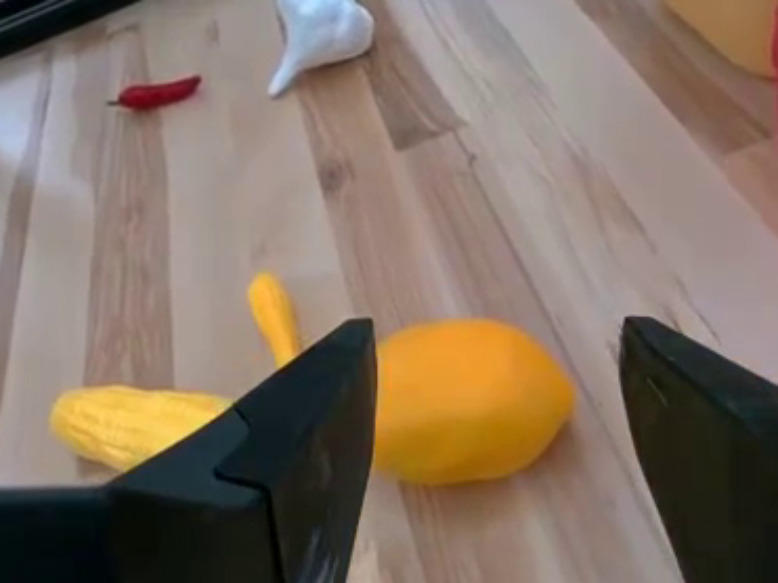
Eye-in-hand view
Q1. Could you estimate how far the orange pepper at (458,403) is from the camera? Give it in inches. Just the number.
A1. 8.4

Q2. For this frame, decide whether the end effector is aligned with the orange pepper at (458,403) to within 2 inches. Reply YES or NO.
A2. NO.

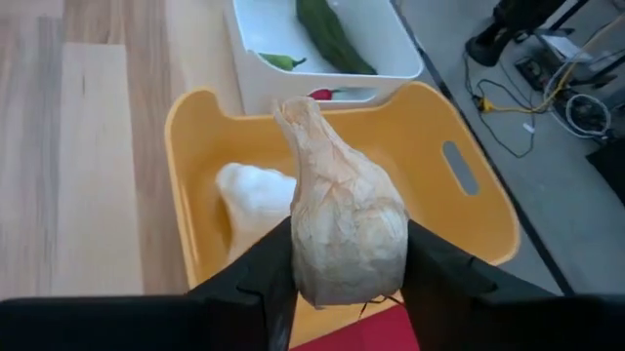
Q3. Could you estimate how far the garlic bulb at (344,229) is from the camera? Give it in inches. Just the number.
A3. 3.3

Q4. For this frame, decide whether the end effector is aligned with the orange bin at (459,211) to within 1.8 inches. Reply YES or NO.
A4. NO.

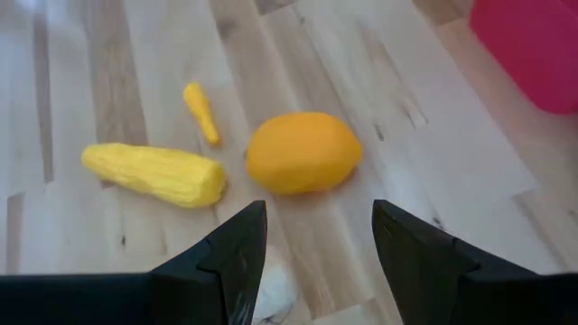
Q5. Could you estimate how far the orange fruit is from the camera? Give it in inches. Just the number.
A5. 6.9

